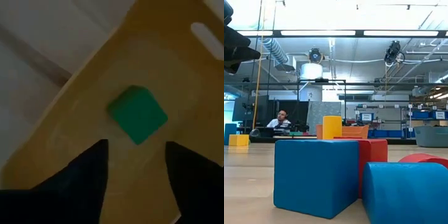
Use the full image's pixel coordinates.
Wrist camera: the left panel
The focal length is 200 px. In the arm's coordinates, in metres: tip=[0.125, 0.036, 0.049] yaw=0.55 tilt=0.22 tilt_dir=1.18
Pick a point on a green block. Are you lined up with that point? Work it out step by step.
Green block: at (137, 113)
Going straight down, the gripper lands at: (126, 129)
Offset right in the image ≈ 0.008 m
Offset up in the image ≈ 0.011 m
Image right, in the arm's axes = (cos(yaw), sin(yaw)) = (cos(0.55), sin(0.55)) = (0.853, 0.523)
Image up, in the arm's axes = (-sin(yaw), cos(yaw)) = (-0.523, 0.853)
Move = offset right * image right + offset up * image up = 0.008 * (0.853, 0.523) + 0.011 * (-0.523, 0.853) = (0.001, 0.014) m
Goal = tip + move = (0.125, 0.036) + (0.001, 0.014) = (0.126, 0.050) m
Length of the move = sqrt(0.001^2 + 0.014^2) = 0.014 m
Lined up (within 0.02 m)? 0.014 < 0.02, so yes
